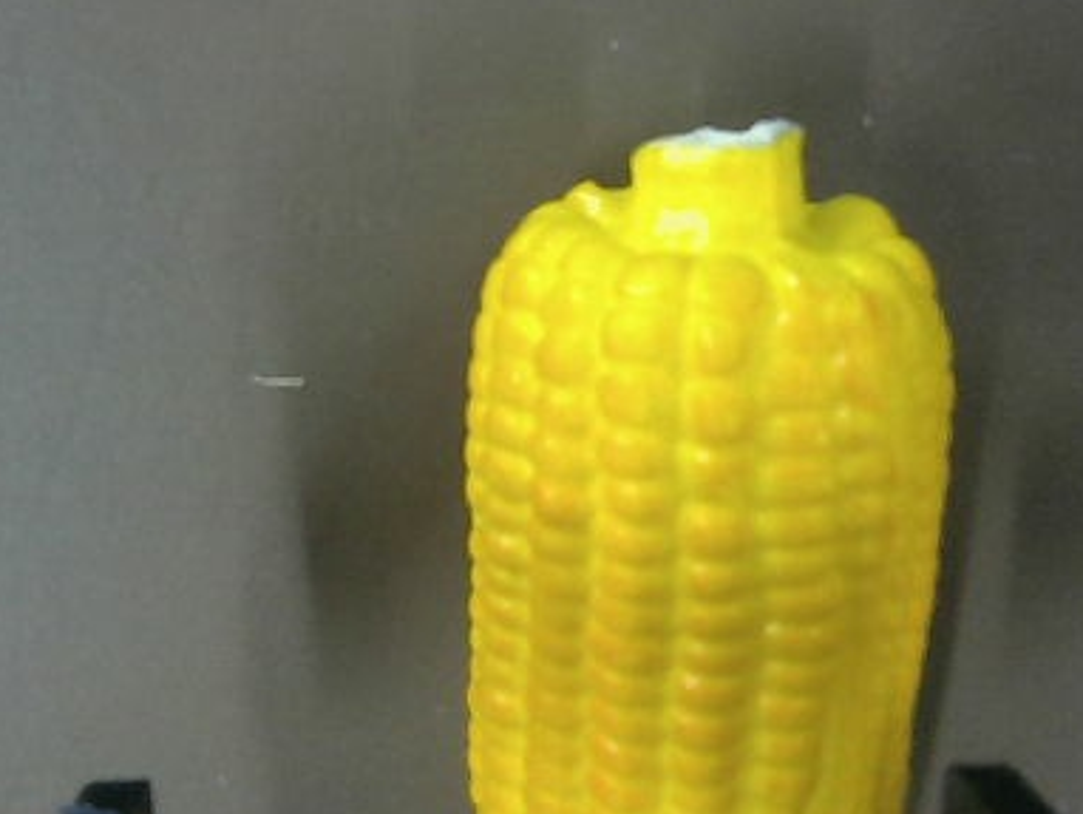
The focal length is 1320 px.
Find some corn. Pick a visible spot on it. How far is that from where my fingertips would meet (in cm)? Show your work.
Where the fingertips would meet: pixel (540, 804), depth ≈ 16.0 cm
Corn: pixel (710, 375), depth ≈ 12.5 cm
Forward = object depth - fingertip depth = 12.5 - 16.0 = -3.5 cm
Right of the fingertips ≈ 1.3 cm
Down from the fingertips ≈ -5.3 cm
Distance = √(forward² + right² + down²) = √((-3.5)² + 1.3² + (-5.3)²) = 6.5 cm
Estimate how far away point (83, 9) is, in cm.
15.1
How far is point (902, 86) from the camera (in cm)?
16.1
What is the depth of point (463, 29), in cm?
15.5
